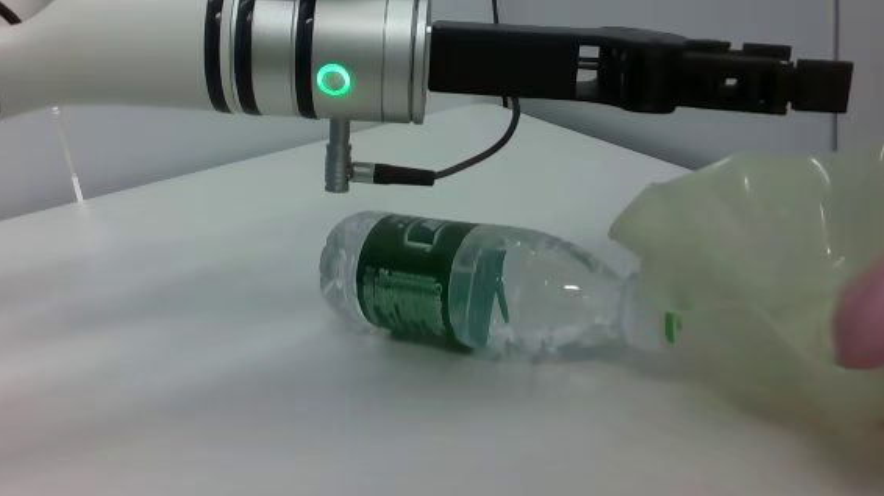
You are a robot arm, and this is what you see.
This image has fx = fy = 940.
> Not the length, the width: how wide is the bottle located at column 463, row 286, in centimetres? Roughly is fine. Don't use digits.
Six centimetres.
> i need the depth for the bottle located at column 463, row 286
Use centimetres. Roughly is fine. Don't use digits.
Forty-four centimetres.
